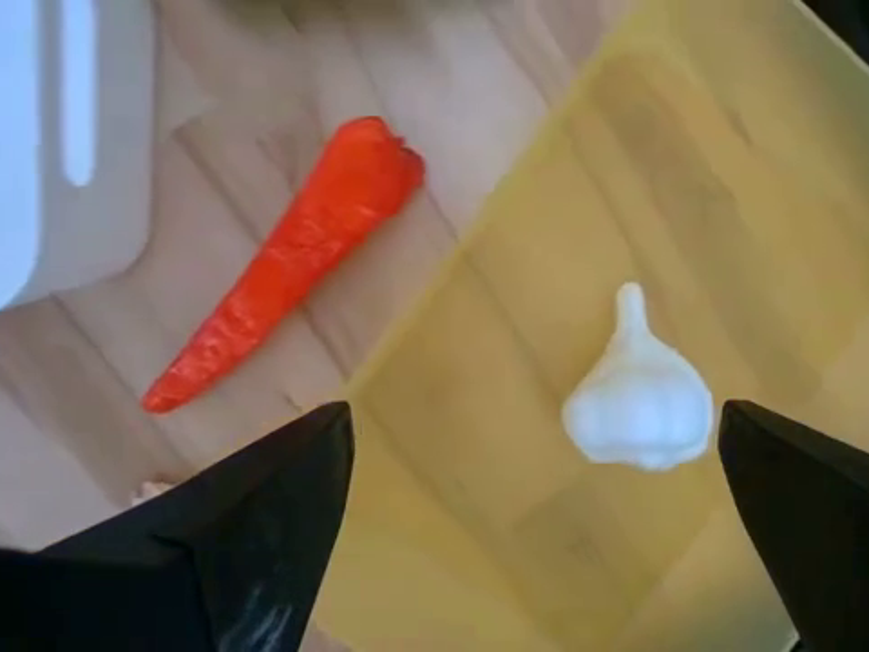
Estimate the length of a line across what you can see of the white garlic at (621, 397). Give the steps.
Actual span: about 5.1 cm
Opposite edges: (569, 433), (681, 357)
Span in pixels = sqrt((681 - 569)^2 + (433 - 357)^2) = 135 px
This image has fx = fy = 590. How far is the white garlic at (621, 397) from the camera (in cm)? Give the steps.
Depth = focal length * actual span / span in pixels = 590 * 5.1 / 135 = 22.3 cm
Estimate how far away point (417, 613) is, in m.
0.268
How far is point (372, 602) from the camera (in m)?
0.265
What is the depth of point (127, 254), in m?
0.220
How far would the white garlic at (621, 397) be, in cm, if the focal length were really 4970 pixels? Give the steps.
Depth = focal length * actual span / span in pixels = 4970 * 5.1 / 135 = 187.8 cm
